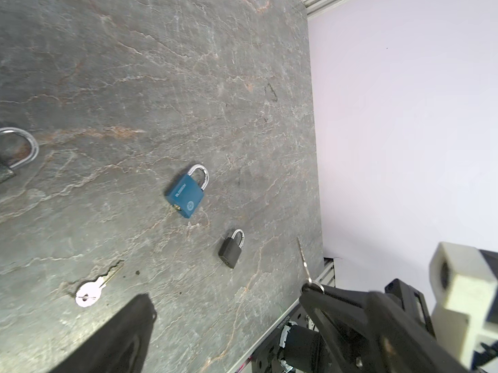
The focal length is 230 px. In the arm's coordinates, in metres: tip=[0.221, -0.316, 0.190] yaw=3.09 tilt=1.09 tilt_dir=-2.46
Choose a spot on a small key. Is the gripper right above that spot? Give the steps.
Small key: pixel (90, 291)
Spot straight below the gripper: (80, 264)
Error right in the picture ≈ 0.009 m
Error up in the picture ≈ -0.023 m
Picture right, in the arm's axes = (cos(yaw), sin(yaw)) = (cos(3.09), sin(3.09)) = (-0.999, 0.052)
Picture up, in the arm's axes = (-sin(yaw), cos(yaw)) = (-0.052, -0.999)
Move = error right * picture right + error up * picture up = 0.009 * (-0.999, 0.052) + (-0.023) * (-0.052, -0.999) = (-0.008, 0.023) m
New position = tip + move = (0.221, -0.316) + (-0.008, 0.023) = (0.213, -0.293) m
Distance to move = sqrt((-0.008)^2 + 0.023^2) = 0.024 m
Lined up (within 0.02 m)? 0.024 >= 0.02, so no
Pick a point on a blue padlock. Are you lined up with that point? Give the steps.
Blue padlock: pixel (185, 194)
Spot straight below the gripper: (80, 264)
Error right in the picture ≈ 0.090 m
Error up in the picture ≈ 0.061 m
Picture right, in the arm's axes = (cos(yaw), sin(yaw)) = (cos(3.09), sin(3.09)) = (-0.999, 0.052)
Picture up, in the arm's axes = (-sin(yaw), cos(yaw)) = (-0.052, -0.999)
Move = error right * picture right + error up * picture up = 0.090 * (-0.999, 0.052) + 0.061 * (-0.052, -0.999) = (-0.093, -0.056) m
New position = tip + move = (0.221, -0.316) + (-0.093, -0.056) = (0.128, -0.372) m
Distance to move = sqrt((-0.093)^2 + (-0.056)^2) = 0.109 m
Lined up (within 0.02 m)? 0.109 >= 0.02, so no
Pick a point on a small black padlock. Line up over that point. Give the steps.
Small black padlock: pixel (231, 250)
Spot straight below the gripper: (80, 264)
Error right in the picture ≈ 0.177 m
Error up in the picture ≈ -0.007 m (measured in the arm's xy plane; from this camera angle, the point appears above the landing spot)
Picture right, in the arm's axes = (cos(yaw), sin(yaw)) = (cos(3.09), sin(3.09)) = (-0.999, 0.052)
Picture up, in the arm's axes = (-sin(yaw), cos(yaw)) = (-0.052, -0.999)
Move = error right * picture right + error up * picture up = 0.177 * (-0.999, 0.052) + (-0.007) * (-0.052, -0.999) = (-0.176, 0.016) m
New position = tip + move = (0.221, -0.316) + (-0.176, 0.016) = (0.045, -0.300) m
Distance to move = sqrt((-0.176)^2 + 0.016^2) = 0.177 m
Lined up to begin with (within 0.02 m)? 0.177 >= 0.02, so no
